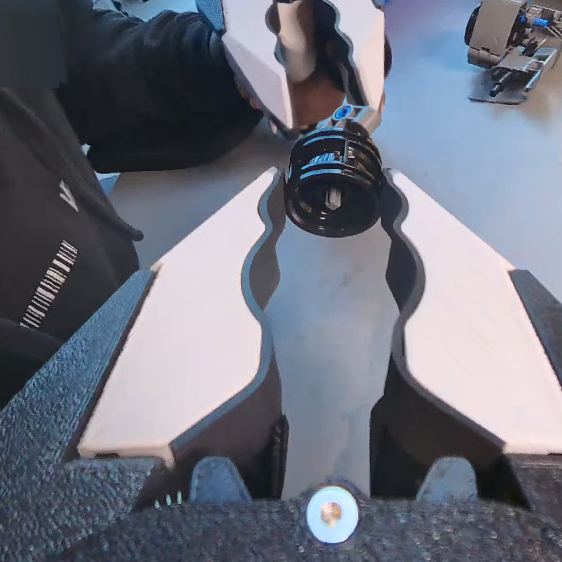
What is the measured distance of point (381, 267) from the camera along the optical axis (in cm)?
23.4

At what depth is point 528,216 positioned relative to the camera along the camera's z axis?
0.212 meters

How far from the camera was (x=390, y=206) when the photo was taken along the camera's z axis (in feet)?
0.405

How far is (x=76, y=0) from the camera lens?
37.3 centimetres

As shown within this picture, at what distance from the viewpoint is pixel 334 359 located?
8.46 inches

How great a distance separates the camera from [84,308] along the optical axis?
11.22 inches

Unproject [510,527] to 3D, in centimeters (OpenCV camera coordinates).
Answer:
(2.6, 2.7, 5.2)

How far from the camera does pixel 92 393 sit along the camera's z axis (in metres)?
0.076

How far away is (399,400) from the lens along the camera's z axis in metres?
0.076

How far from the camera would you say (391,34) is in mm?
385

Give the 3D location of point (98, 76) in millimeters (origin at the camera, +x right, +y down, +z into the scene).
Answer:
(-144, -169, 373)

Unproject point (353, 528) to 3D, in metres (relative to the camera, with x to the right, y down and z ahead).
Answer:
(0.009, 0.027, 0.055)
